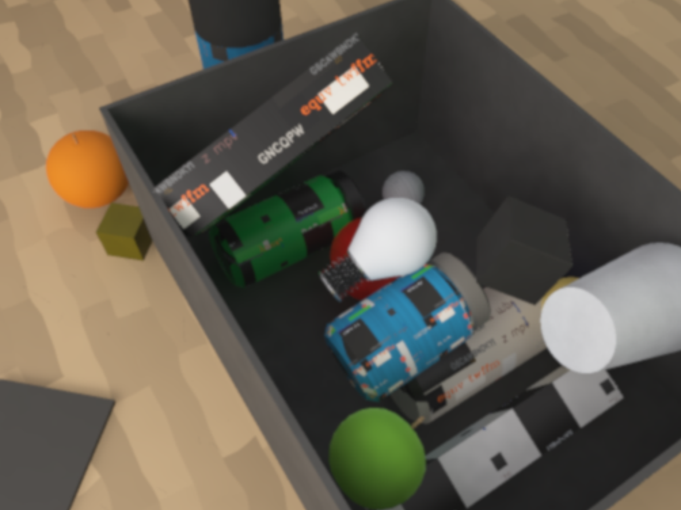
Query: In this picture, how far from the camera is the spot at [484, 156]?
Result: 60.2 cm
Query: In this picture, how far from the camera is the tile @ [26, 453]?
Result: 49.5 cm
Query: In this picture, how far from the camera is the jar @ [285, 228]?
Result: 54.9 cm
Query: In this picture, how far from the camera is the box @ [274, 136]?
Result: 42.6 cm
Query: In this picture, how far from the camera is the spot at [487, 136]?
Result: 58.4 cm
